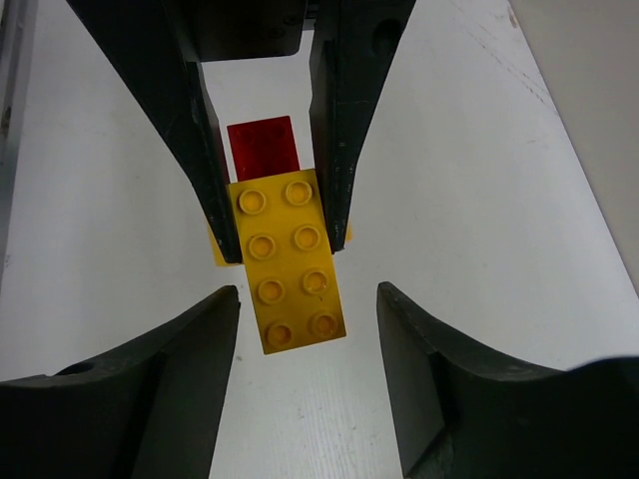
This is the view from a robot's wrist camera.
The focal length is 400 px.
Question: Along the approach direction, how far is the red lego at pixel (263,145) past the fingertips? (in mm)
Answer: approximately 77 mm

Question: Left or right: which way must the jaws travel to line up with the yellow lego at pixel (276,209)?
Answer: left

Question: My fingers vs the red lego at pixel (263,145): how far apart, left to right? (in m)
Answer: left 0.022 m

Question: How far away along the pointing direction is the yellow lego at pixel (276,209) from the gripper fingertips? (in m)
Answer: approximately 0.019 m

